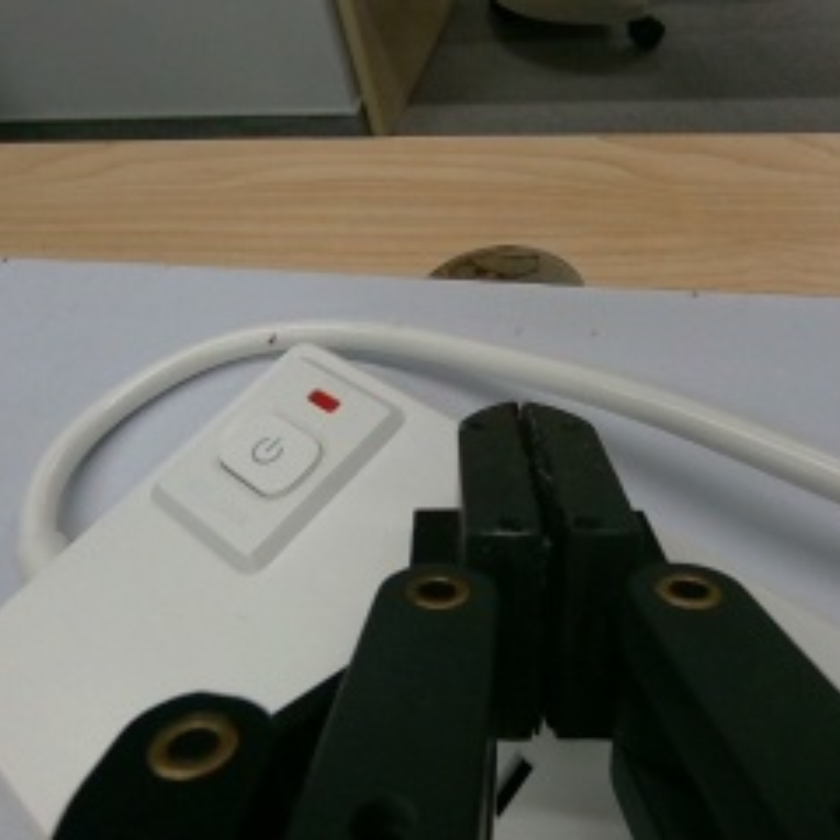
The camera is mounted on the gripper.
[request] If each half of the frame held a separate inventory, which half's inventory, right or left, would be missing the power button located at x=267, y=453?
[reply] Right.
[request] A person stands in front of the camera, facing it. Which of their hands, right or left, is farther from the power button located at x=267, y=453?
[reply] Left.
[request] Suppose the robot wants the white power strip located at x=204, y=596 to leave its view as fast as possible. Should it rotate the camera left or right?
[reply] Right.
